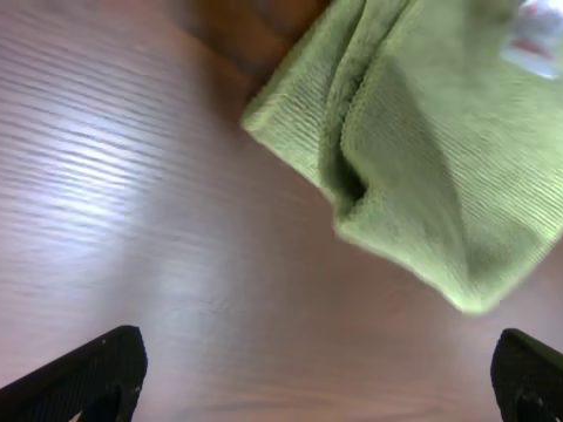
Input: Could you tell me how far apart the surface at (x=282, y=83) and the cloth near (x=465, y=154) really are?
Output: 0.084 meters
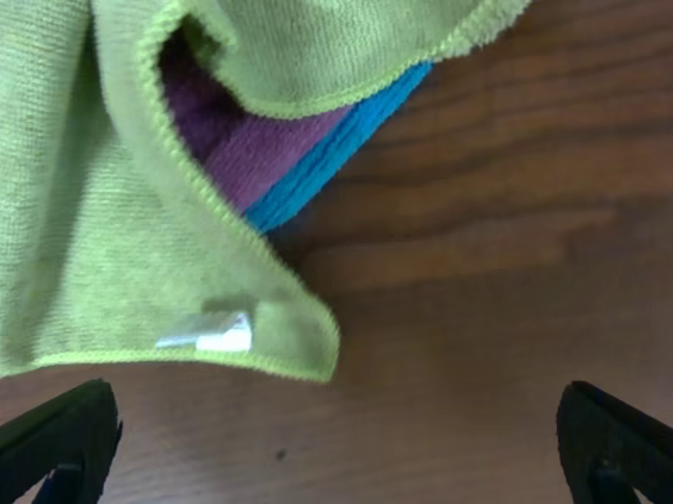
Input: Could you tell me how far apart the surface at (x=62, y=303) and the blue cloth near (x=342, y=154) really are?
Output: 0.117 meters
